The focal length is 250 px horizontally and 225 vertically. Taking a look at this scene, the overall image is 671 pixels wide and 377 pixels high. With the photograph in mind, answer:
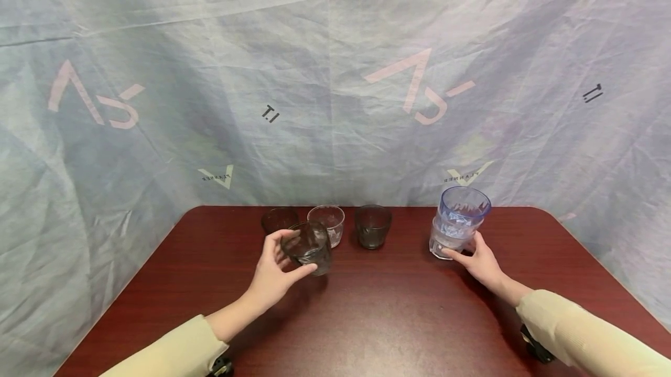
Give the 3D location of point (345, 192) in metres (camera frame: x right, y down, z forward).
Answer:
(0.029, 0.013, 0.660)

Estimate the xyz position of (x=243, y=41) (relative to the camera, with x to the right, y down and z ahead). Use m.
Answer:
(-0.153, -0.276, 0.418)

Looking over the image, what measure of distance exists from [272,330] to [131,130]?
0.53m

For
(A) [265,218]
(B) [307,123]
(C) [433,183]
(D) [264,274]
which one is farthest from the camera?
(C) [433,183]

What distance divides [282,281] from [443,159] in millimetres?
456

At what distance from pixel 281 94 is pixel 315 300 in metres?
0.45

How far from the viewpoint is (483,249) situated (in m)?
0.49

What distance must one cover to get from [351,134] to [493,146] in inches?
12.80

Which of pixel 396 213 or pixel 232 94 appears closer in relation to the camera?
pixel 232 94

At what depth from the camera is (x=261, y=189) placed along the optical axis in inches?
26.38

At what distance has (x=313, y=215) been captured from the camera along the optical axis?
0.59 m

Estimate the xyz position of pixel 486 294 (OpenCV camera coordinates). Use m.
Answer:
(0.290, 0.227, 0.477)

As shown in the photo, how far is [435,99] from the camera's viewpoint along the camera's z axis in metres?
0.46

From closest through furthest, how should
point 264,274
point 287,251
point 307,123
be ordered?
point 264,274 < point 287,251 < point 307,123

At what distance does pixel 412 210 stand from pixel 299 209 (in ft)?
1.03

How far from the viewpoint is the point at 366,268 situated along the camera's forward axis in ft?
1.77

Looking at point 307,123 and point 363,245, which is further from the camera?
point 363,245

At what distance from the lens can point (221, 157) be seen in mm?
604

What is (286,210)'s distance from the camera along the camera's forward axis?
0.58m

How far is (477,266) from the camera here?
1.539ft

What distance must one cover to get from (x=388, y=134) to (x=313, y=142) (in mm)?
160

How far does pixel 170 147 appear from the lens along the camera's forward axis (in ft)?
1.95

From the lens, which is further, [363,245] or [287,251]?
[363,245]
